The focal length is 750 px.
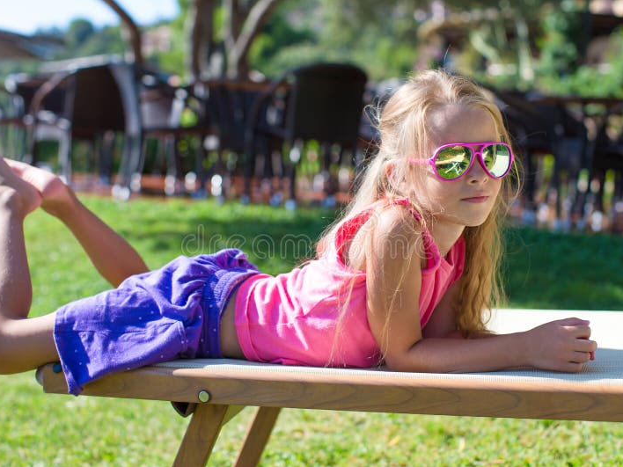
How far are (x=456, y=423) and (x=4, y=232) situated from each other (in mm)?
1817

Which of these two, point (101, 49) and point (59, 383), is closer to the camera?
point (59, 383)

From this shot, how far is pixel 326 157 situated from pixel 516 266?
321 centimetres

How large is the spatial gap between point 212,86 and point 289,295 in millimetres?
5790

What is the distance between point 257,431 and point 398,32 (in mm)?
42189

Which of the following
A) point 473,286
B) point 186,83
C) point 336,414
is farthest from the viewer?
point 186,83

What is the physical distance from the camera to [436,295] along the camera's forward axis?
1886 millimetres

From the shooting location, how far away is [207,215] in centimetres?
592

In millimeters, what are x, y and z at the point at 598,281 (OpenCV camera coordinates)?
(1824, 307, 4728)

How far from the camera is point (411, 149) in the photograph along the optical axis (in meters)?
1.76

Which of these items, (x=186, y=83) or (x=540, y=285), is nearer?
(x=540, y=285)

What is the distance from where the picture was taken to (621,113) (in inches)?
254

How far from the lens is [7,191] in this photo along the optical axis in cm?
213

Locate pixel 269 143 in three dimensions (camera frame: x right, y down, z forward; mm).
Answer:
(-427, -917, 7623)

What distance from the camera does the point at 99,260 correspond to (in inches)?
93.9

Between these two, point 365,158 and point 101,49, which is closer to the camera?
point 365,158

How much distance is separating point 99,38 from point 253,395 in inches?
2805

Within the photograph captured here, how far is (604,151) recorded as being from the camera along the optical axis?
6328 mm

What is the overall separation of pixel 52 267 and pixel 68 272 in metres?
0.17

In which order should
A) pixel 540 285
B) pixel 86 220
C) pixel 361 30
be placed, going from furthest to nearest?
pixel 361 30 > pixel 540 285 > pixel 86 220

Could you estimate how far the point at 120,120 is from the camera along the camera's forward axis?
24.8ft

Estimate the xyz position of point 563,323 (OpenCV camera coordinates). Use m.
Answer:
(0.57, 0.20, 1.67)

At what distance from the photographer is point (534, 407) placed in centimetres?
144
